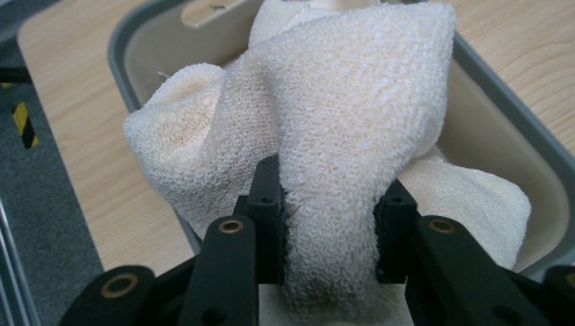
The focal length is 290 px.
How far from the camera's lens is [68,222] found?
0.920 m

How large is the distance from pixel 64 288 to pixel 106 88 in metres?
0.889

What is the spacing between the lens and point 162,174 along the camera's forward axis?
0.099 meters

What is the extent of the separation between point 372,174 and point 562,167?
0.144 meters

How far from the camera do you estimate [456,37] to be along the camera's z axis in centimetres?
17.4

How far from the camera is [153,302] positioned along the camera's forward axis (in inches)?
2.34

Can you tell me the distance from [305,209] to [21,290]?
1.221m

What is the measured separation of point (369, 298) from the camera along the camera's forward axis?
7.8cm

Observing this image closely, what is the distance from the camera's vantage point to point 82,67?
308 millimetres

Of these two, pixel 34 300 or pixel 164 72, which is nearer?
pixel 164 72

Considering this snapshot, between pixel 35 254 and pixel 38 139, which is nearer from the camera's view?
pixel 35 254

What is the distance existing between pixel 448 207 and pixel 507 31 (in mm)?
263

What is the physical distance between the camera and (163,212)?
256mm

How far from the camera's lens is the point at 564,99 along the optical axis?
0.244 metres

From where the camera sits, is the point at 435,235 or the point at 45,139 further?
the point at 45,139

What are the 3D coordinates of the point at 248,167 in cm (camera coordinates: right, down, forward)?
(-1.3, 0.2, 10.0)

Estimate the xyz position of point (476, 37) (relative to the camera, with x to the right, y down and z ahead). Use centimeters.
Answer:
(17.5, -11.5, 26.7)
